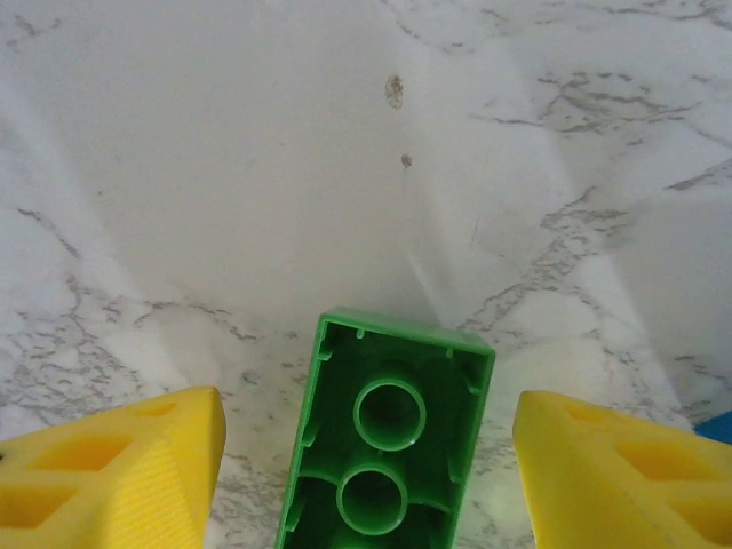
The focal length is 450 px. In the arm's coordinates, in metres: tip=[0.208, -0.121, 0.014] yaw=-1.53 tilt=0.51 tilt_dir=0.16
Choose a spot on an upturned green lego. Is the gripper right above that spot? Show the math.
Upturned green lego: at (387, 440)
Spot straight below the gripper: (368, 412)
Error right in the image: about 0.004 m
Error up in the image: about -0.002 m
Image right, in the arm's axes = (cos(yaw), sin(yaw)) = (cos(-1.53), sin(-1.53)) = (0.041, -0.999)
Image up, in the arm's axes = (-sin(yaw), cos(yaw)) = (0.999, 0.041)
Move = error right * image right + error up * image up = 0.004 * (0.041, -0.999) + (-0.002) * (0.999, 0.041) = (-0.002, -0.004) m
Target = tip + move = (0.208, -0.121) + (-0.002, -0.004) = (0.206, -0.125) m
Length of the move = sqrt((-0.002)^2 + (-0.004)^2) = 0.004 m
Lined up (within 0.02 m)? 0.004 < 0.02, so yes
